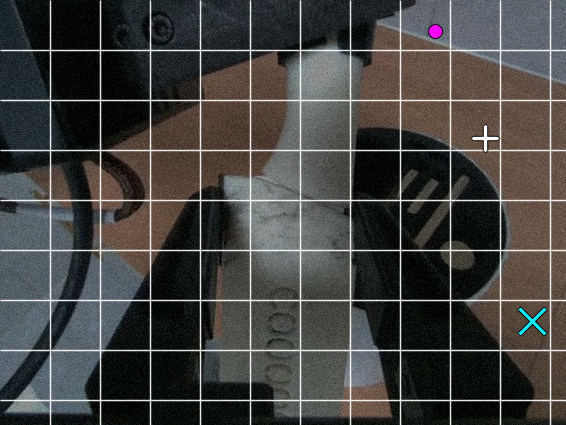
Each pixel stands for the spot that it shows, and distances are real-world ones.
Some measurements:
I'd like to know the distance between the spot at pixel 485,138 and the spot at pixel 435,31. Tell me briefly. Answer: Roughly 0.204 m in a straight line.
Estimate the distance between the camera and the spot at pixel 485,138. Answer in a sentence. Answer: It's 0.506 m away.
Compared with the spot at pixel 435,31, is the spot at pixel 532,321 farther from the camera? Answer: No.
